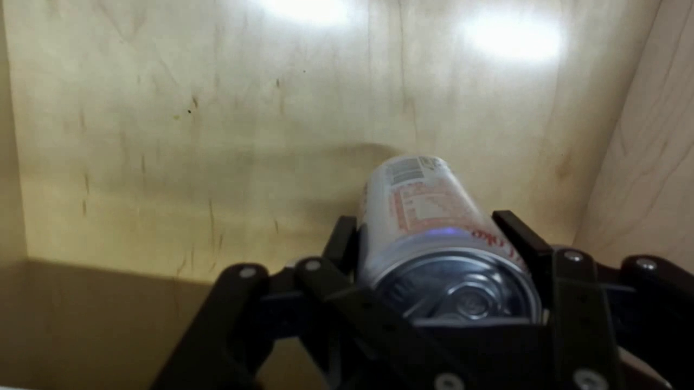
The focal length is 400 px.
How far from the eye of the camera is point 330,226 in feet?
0.813

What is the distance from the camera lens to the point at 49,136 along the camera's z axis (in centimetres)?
23.2

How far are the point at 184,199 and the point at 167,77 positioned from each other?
7.2 centimetres

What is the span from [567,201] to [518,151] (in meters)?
0.046

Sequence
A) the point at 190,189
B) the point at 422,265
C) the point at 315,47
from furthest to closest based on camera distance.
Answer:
1. the point at 190,189
2. the point at 315,47
3. the point at 422,265

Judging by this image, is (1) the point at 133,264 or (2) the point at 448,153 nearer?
(2) the point at 448,153

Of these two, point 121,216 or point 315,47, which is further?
point 121,216

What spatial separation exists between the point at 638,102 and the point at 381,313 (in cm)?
20.6

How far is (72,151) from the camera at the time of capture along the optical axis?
9.23 inches

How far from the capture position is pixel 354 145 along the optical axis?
0.761 feet

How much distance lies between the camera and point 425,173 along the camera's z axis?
0.171m

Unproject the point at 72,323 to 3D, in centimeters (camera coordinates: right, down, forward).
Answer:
(-19.1, 9.1, 27.1)

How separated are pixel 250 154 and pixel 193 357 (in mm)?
163

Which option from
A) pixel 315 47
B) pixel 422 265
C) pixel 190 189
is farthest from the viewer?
pixel 190 189

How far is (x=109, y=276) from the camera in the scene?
26.0 centimetres

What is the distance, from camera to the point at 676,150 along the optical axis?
7.24 inches

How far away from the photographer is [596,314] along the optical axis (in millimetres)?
86

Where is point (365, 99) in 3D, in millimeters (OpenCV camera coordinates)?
(9, -51, 224)

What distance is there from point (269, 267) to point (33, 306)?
0.161 meters

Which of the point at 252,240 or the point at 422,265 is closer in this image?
the point at 422,265

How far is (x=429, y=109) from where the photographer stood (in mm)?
225

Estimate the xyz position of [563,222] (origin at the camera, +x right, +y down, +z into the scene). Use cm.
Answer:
(13.2, 2.0, 24.6)

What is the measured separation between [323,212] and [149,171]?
107mm
